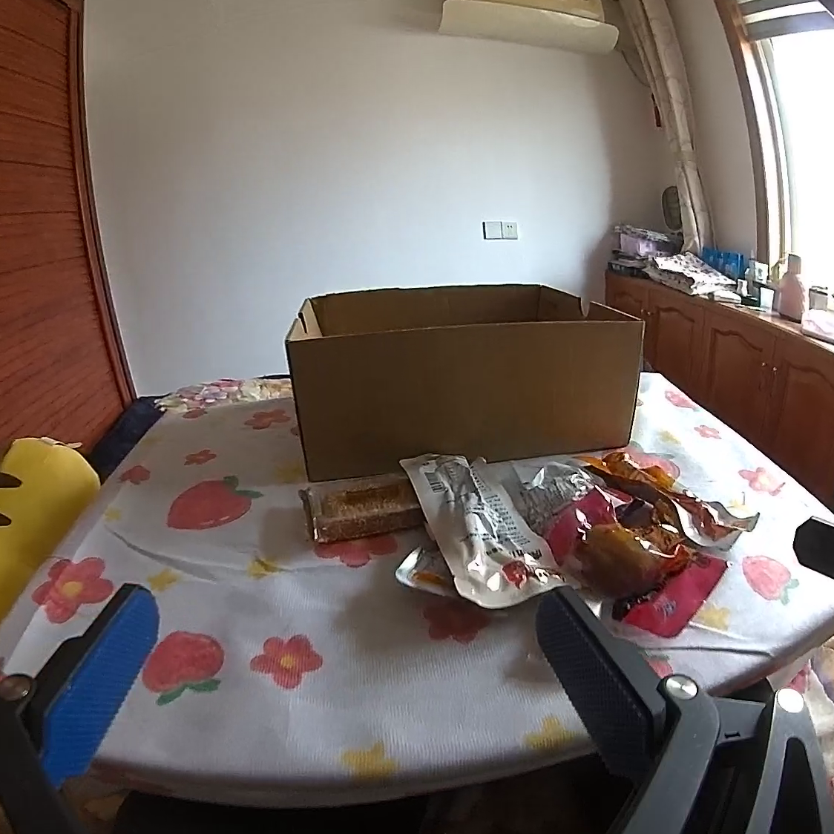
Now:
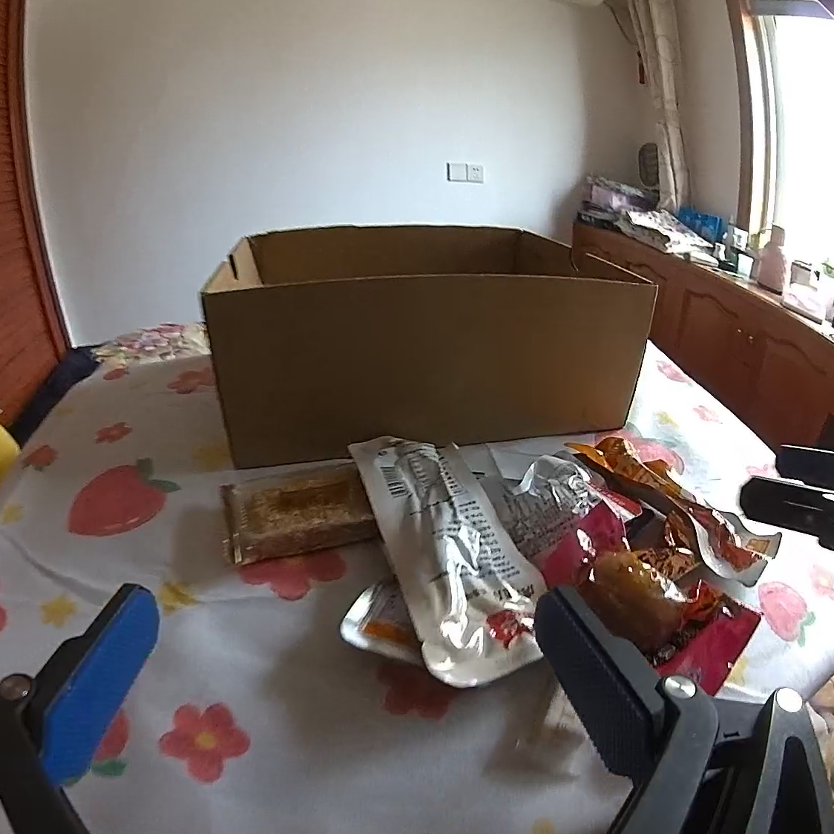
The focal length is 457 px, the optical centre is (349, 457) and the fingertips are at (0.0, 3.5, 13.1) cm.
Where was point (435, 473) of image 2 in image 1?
[466, 475]
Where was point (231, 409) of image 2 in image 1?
[306, 432]
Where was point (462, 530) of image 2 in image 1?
[485, 511]
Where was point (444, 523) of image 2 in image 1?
[471, 504]
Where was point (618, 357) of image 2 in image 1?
[615, 384]
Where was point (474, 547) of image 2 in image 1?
[495, 523]
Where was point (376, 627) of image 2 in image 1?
[421, 575]
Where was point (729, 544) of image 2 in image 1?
[710, 523]
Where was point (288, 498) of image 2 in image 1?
[353, 496]
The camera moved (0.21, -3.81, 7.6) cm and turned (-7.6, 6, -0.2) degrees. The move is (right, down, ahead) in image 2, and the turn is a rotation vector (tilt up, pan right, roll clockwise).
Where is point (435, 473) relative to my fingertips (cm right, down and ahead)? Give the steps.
Match in image 1: (466, 475)
Lens distortion: small
Without the rotation = (466, 475) rotated by (7.6, -6, 0.2) degrees = (416, 415)
Parallax in y = 415 − 473 = -58 px
Pixels from centre = 415 − 457 = -42 px
Depth = (focal length × move down − pixels from centre × move ahead) / parallax = (457 × (-3.81) − (-42) × 7.6) / (-58) = (-1741.17 − (-319.2)) / (-58) = -1421.97 / (-58) = 24.5 cm
Right of the camera = (x − centre x) × depth / focal length = (435 − 349) × 24.5 / 457 = 4.6 cm
Down from the camera = (y − centre y) × depth / focal length = (473 − 457) × 24.5 / 457 = 0.9 cm
From the fingertips = (right, down, depth) − fingertips = (4.6, 0.9, 24.5) − (0.0, 3.5, 13.1) = (4.6, -2.6, 11.4) cm
Between the fingers? no
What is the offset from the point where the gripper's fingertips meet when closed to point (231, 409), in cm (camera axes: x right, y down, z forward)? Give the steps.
Match in image 1: (306, 432)
Lens distortion: small
Without the rotation = (306, 432) rotated by (7.6, -6, 0.2) degrees = (256, 369)
Parallax in y = 369 − 409 = -40 px
Pixels from centre = 369 − 457 = -88 px
Depth = (focal length × move down − pixels from centre × move ahead) / parallax = (457 × (-3.81) − (-88) × 7.6) / (-40) = (-1741.17 − (-668.8)) / (-40) = -1072.37 / (-40) = 26.8 cm
Right of the camera ≈ -7.1 cm
Down from the camera ≈ -2.9 cm
From the fingertips = (right, down, depth) − fingertips = (-7.1, -2.9, 26.8) − (0.0, 3.5, 13.1) = (-7.1, -6.4, 13.7) cm
Between the fingers? no
